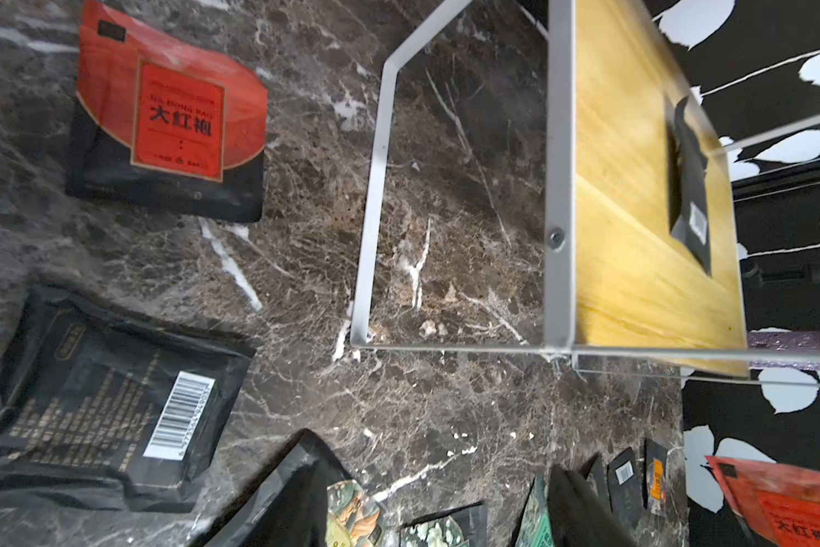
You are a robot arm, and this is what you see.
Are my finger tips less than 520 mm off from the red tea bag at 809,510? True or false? true
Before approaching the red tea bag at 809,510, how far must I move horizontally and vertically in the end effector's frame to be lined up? right: 201 mm and down: 116 mm
